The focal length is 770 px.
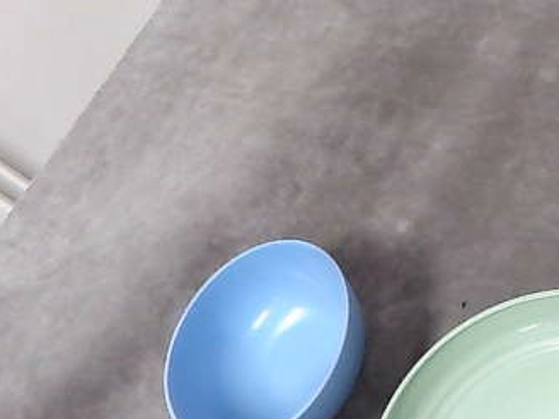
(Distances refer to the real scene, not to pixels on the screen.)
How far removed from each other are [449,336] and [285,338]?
138 mm

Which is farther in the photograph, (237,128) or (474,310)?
(237,128)

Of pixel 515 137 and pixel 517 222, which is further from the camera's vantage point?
pixel 515 137

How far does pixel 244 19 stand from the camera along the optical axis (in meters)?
0.766

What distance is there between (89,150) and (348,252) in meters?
0.388

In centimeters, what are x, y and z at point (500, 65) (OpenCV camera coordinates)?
(15.1, -9.9, 52.8)

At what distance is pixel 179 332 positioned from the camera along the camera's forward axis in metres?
0.494

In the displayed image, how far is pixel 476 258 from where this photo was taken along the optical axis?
0.454 meters

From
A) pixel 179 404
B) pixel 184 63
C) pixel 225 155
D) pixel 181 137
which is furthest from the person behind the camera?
pixel 184 63

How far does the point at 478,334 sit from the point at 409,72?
250 mm

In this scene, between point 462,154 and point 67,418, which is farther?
point 67,418

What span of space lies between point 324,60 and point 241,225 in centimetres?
16.0

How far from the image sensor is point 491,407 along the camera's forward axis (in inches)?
15.23

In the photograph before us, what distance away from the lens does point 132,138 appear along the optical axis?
774 millimetres

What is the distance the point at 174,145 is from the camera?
2.358 ft

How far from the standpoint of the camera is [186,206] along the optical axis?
65.8 cm

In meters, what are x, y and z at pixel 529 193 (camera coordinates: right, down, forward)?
(0.150, -0.010, 0.455)

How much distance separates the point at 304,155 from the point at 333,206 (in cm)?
6.5

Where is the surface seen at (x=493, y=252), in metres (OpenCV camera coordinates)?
(0.127, 0.026, 0.447)

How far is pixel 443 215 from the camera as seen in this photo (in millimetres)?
486

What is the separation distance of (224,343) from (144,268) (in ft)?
0.544

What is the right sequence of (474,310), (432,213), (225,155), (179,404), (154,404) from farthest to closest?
(225,155), (154,404), (432,213), (179,404), (474,310)

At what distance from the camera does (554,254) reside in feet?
1.384
